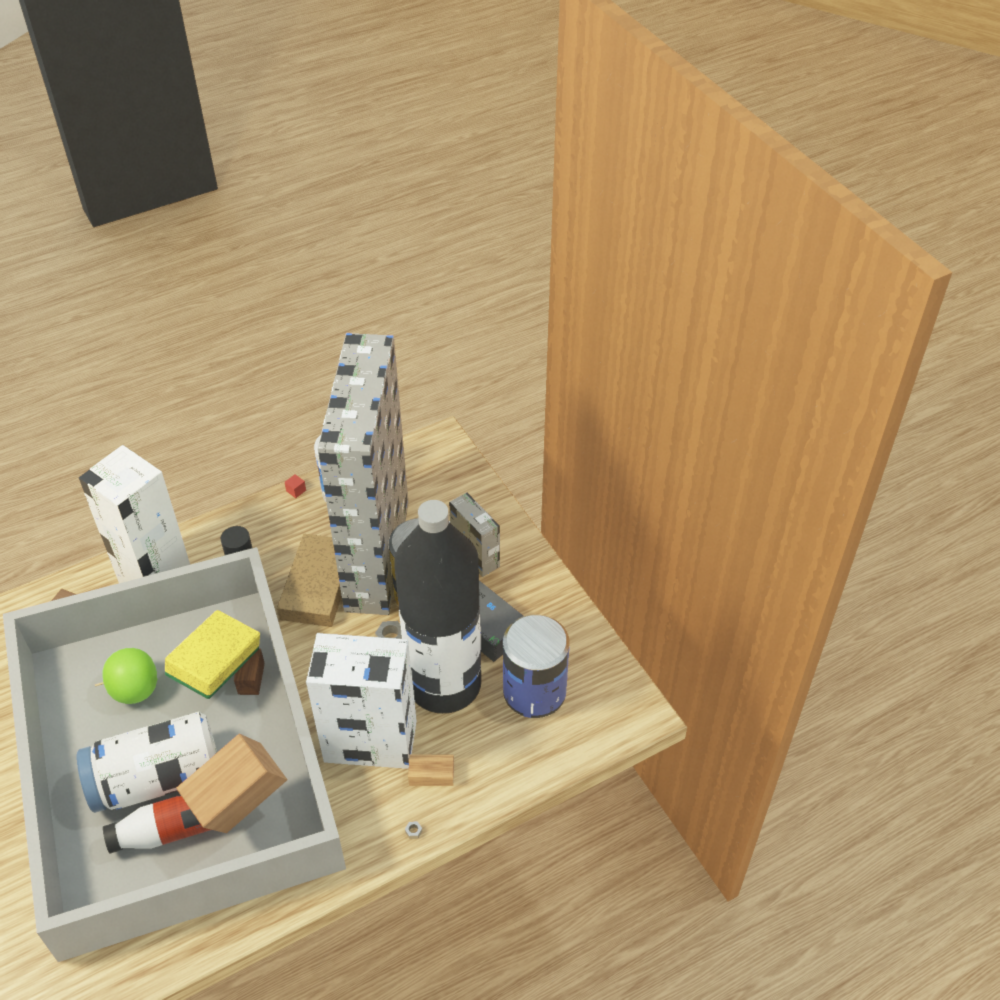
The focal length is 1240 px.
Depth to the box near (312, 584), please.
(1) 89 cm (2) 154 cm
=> (2)
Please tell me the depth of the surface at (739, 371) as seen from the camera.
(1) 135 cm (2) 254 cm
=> (1)
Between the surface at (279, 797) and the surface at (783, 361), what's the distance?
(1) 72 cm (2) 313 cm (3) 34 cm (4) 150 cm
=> (1)
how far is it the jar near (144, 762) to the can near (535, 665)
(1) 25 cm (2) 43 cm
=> (2)
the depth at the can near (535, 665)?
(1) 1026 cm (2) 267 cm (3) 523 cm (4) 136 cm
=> (4)
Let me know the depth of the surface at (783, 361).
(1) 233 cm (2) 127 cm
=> (2)
